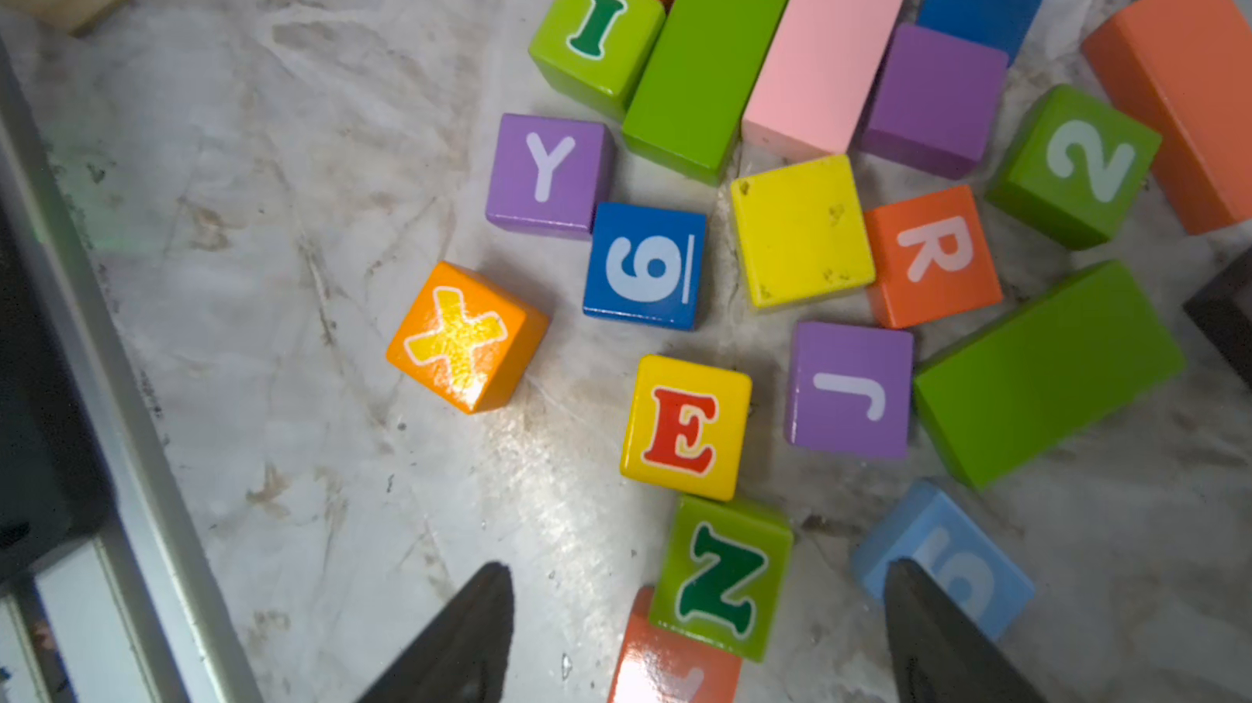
Operator: Exceeds 10 millimetres in width: the purple cube seen at (553, 157)? (yes/no)
Robot: Yes.
Operator: Give the 3D distance separating the plain green block seen at (693, 96) and the purple cube seen at (553, 157). Use millimeters. No need to be exact. Don't use digits.
Robot: Forty-one millimetres.
Operator: Camera-to-purple cube seen at (553, 157) range (millimeters)? No need to be exact. Don't use digits.
Robot: One hundred forty-two millimetres.
